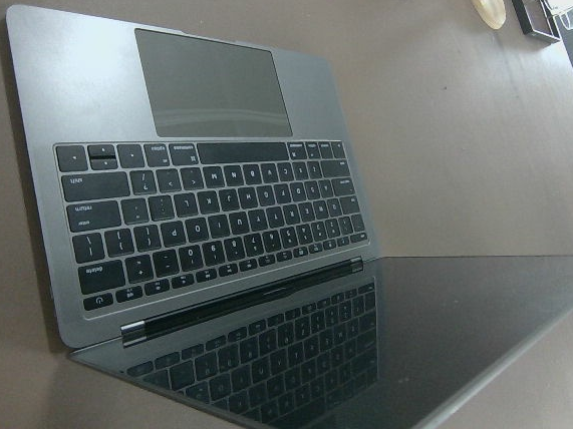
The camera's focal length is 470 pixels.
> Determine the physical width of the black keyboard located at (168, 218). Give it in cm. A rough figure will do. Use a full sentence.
The breadth of the black keyboard located at (168, 218) is about 10 centimetres.
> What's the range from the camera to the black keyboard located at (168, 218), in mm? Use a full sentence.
Looking through the camera, the black keyboard located at (168, 218) is about 320 millimetres away.
